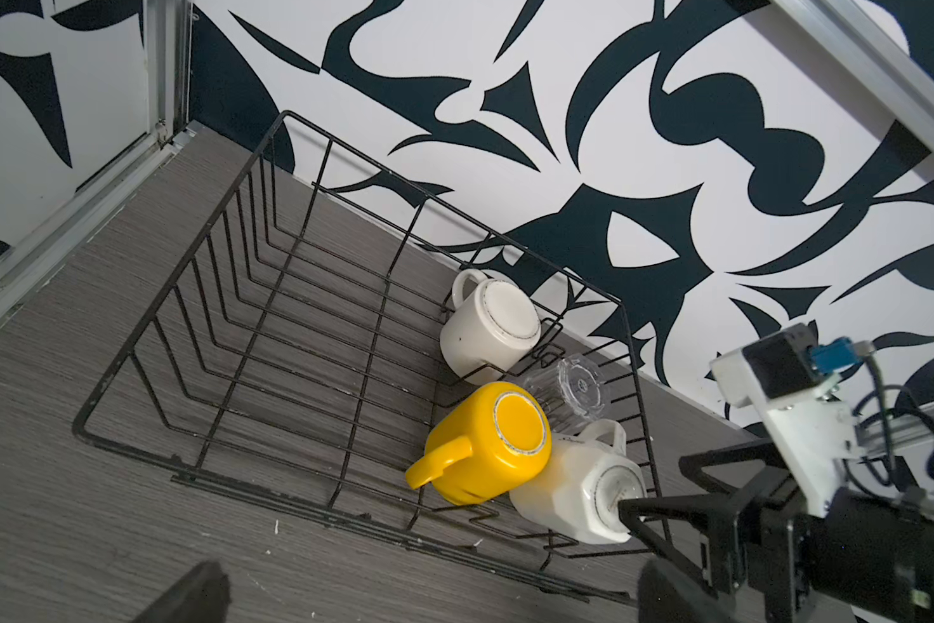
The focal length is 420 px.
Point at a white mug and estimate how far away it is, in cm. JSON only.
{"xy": [490, 331], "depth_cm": 42.2}
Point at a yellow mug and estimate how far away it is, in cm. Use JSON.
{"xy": [490, 444], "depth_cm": 32.0}
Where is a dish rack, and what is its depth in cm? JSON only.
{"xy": [279, 383], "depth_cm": 39.2}
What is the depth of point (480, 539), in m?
0.412
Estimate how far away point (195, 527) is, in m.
0.309
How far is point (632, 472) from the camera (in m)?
0.348
